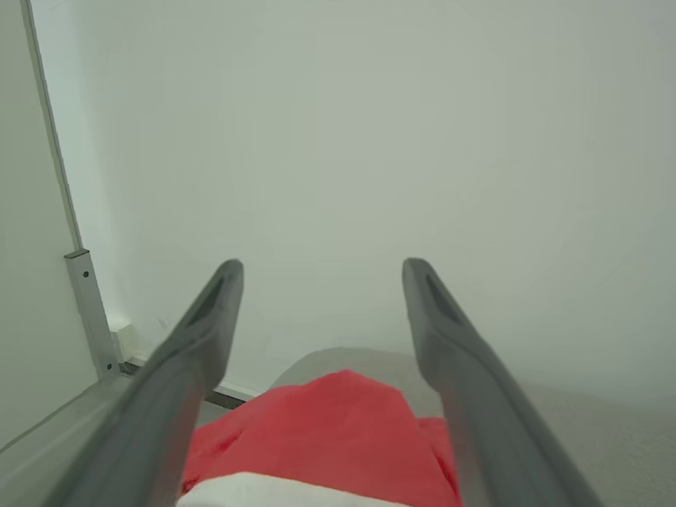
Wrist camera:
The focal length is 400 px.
### What is the direct line distance between the grey metal post at pixel (x=92, y=315) and the spot at (x=613, y=319)?
(A) 6.290 m
(B) 3.365 m
(C) 1.800 m
(D) 0.963 m
D

### camera to the spot at (x=549, y=303) longer than camera to the grey metal post at pixel (x=92, y=315)?
(A) No
(B) Yes
A

### The spot at (x=306, y=161) from the spot at (x=61, y=76), distance?
(A) 0.925 m
(B) 0.511 m
B

### Is the spot at (x=539, y=35) out past 1 m from the camera?
(A) Yes
(B) No
B

### Please give distance of the spot at (x=519, y=279) from the spot at (x=549, y=303).
(A) 0.053 m
(B) 0.012 m
(C) 0.108 m
(D) 0.026 m
A

### distance camera the spot at (x=306, y=161)
(A) 0.618 m
(B) 0.425 m
A

### How far do you reckon the spot at (x=539, y=35) is from the spot at (x=35, y=214)?
(A) 0.861 m
(B) 0.532 m
(C) 1.396 m
A

